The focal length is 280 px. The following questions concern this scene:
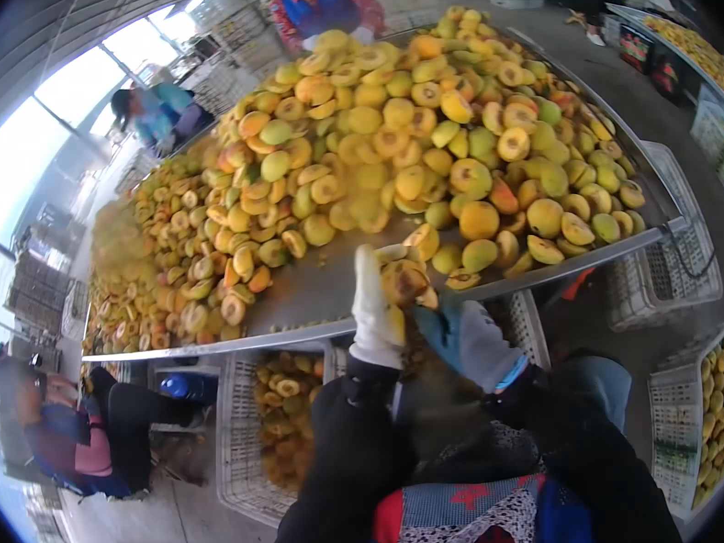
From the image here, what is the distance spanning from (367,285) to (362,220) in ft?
0.779

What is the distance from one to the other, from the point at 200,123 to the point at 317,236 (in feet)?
4.710

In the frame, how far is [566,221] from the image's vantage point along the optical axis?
0.343 metres

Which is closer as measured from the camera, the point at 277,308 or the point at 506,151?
the point at 506,151

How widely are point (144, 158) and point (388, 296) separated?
7.133 feet

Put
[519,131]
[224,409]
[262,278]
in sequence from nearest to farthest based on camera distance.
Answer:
1. [519,131]
2. [262,278]
3. [224,409]

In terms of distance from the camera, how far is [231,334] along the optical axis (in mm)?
555

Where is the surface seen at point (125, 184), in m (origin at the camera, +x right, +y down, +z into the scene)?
(-1.725, -0.636, 1.433)

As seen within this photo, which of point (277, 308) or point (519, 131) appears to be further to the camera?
point (277, 308)

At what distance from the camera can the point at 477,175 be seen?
0.391 meters

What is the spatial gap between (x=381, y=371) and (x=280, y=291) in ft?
1.127

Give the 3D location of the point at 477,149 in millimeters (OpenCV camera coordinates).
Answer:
(202, -211, 426)

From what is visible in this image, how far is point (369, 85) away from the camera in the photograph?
41.9 centimetres

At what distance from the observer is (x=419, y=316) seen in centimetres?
32.7

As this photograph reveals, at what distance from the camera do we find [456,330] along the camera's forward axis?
0.297m

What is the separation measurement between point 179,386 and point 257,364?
0.322 m

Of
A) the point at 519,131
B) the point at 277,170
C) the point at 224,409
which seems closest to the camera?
the point at 519,131

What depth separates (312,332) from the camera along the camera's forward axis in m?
0.434

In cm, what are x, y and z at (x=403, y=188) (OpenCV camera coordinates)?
(7.2, -14.3, 47.1)

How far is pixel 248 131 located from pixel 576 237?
59.9 centimetres

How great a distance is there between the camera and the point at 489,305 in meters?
0.757

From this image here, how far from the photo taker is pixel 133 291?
743 mm

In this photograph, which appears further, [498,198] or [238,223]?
[238,223]
